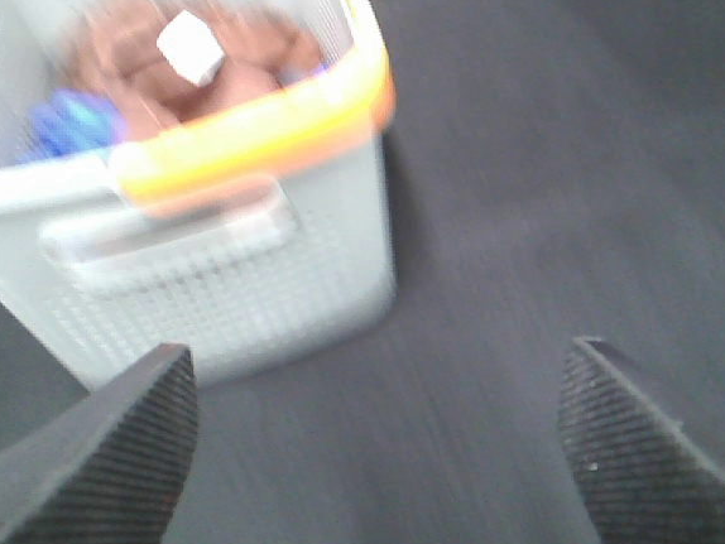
Q: pointing at the towel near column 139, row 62: required horizontal and vertical move
(Unit: centimeters) A rough figure will do. Just the number. Use signs: + is left and down.
A: (17, -2)
Q: What's the approach-axis offset to the small white tag from the fingertips? (Unit: centimeters) A rough figure will do. Just the number.
A: 37
Q: Looking at the image, is the small white tag situated on the gripper's left or right?
A: left
Q: The towel: still ahead of the fingertips after they advance 15 cm in the direction they face? Yes or no?
A: yes
